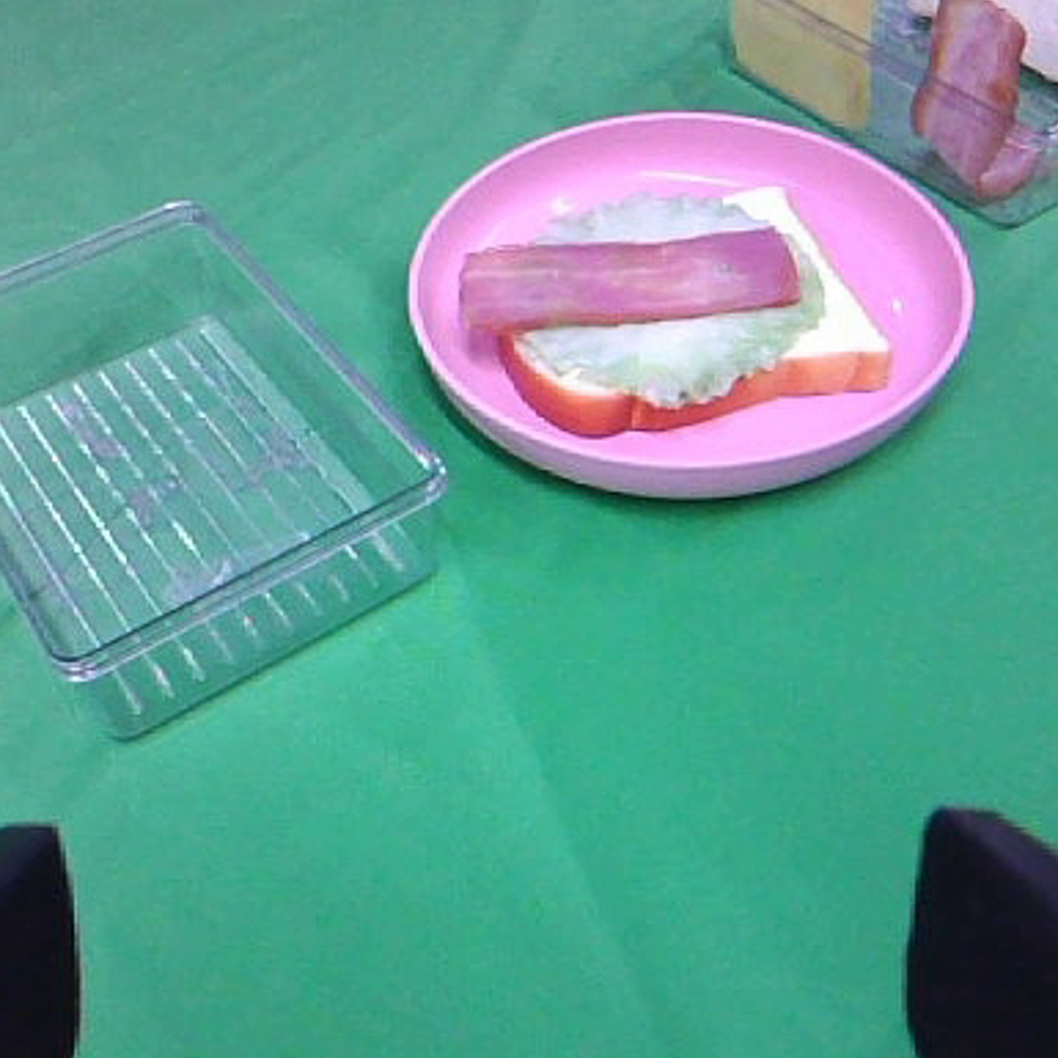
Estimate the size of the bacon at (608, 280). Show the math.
Physical size ≈ 12.6 cm
Endpoints: (459, 292), (796, 266)
Size in the image = sqrt((796 - 459)^2 + (292 - 266)^2) = 338 px
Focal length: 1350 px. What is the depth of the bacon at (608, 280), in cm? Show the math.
Depth = focal length * physical size / size in the image = 1350 * 12.6 / 338 = 50.3 cm
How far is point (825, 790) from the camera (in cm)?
40.4
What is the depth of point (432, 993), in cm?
37.1
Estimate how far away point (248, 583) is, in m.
0.410
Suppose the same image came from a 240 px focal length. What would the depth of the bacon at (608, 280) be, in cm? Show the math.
Depth = focal length * physical size / size in the image = 240 * 12.6 / 338 = 8.9 cm
